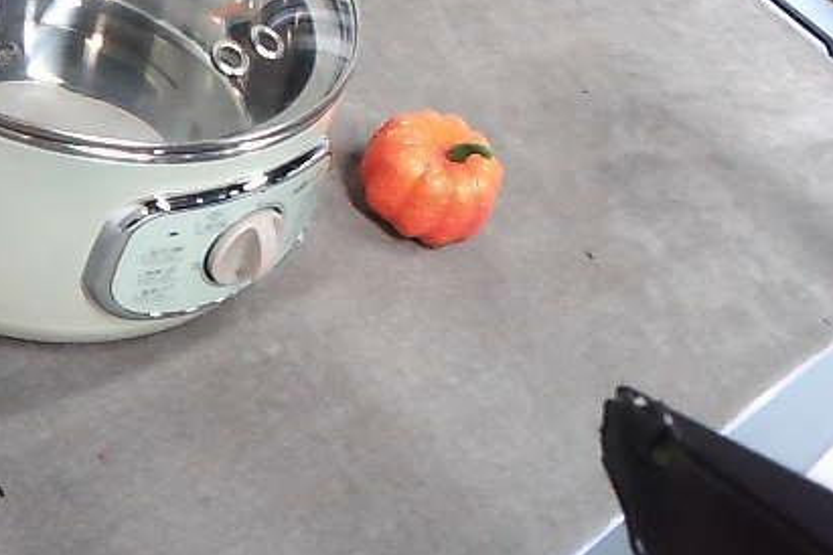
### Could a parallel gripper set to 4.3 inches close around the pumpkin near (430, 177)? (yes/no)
Yes

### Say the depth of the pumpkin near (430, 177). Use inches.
20.3 inches

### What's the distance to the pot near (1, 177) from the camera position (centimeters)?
32.4 centimeters

